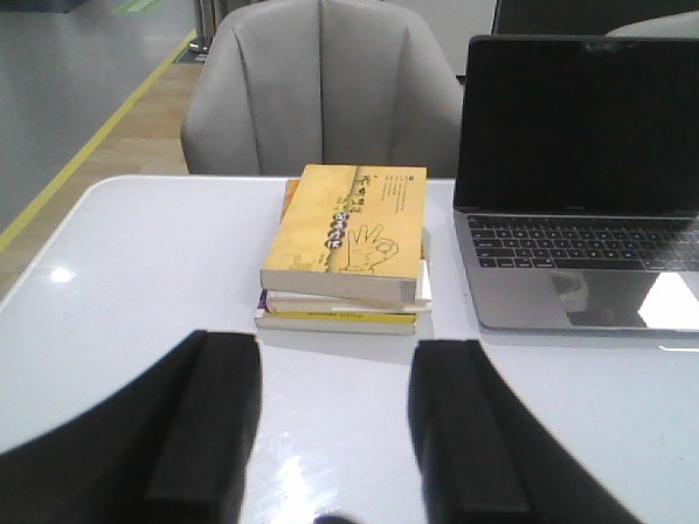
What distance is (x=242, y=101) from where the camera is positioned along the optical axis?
0.969 meters

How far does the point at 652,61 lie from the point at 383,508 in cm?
54.0

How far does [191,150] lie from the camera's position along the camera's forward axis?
36.02 inches

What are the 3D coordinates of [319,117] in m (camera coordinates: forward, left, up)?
(1.042, 0.055, 0.265)

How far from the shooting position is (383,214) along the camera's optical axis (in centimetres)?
59.2

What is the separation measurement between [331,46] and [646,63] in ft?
1.775

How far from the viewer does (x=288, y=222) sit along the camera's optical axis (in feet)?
1.926

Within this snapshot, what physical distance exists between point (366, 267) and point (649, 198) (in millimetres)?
398

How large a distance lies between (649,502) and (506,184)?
38.1cm

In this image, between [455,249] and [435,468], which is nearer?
[435,468]

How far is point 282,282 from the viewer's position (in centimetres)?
53.1

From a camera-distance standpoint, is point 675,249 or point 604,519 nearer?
point 604,519

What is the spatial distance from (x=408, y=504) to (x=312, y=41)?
81.3 cm

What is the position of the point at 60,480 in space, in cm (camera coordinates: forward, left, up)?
(6.6, 3.3, -2.5)

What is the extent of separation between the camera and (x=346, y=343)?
0.539 meters

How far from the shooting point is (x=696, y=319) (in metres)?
0.556

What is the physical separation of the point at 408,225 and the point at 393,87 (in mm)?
497

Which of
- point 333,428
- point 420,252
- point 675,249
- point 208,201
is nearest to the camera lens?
point 333,428

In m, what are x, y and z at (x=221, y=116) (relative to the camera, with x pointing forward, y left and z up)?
(0.935, 0.211, 0.240)

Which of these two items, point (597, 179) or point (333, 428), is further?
point (597, 179)

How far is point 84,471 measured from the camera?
6.8 centimetres

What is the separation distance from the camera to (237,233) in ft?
2.229

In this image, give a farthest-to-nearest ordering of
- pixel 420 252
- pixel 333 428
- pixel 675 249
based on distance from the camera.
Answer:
pixel 675 249 → pixel 420 252 → pixel 333 428
